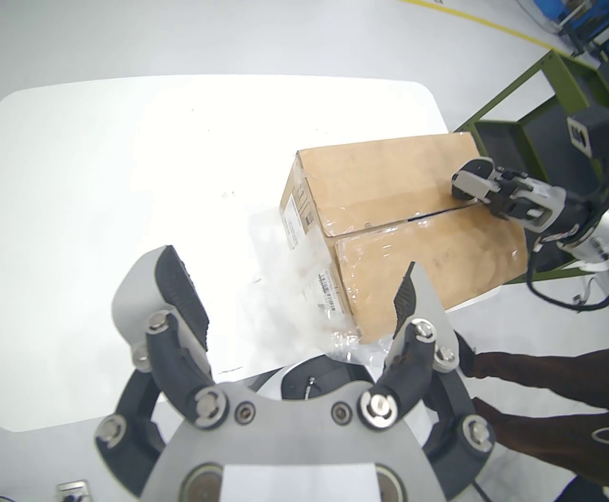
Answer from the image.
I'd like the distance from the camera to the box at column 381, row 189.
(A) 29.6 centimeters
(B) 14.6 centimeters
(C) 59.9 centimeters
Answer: A
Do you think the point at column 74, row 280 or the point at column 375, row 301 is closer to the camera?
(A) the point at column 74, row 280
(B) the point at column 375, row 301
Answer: B
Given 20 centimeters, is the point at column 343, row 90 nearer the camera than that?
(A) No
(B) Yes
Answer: A
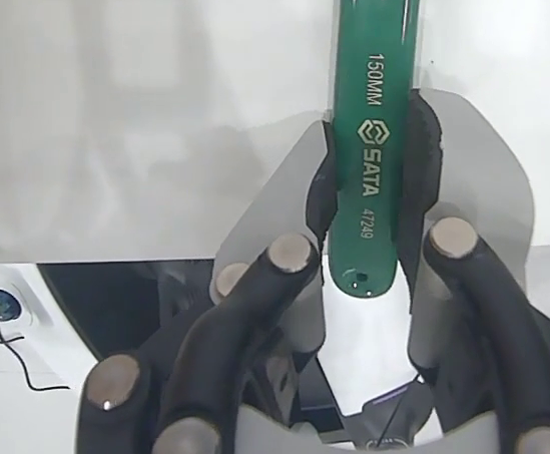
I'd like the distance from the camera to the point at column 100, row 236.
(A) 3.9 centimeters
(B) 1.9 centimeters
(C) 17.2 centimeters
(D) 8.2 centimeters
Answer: C
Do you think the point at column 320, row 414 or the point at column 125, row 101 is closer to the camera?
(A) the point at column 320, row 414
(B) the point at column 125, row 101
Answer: B
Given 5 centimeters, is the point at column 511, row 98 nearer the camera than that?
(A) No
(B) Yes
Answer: A
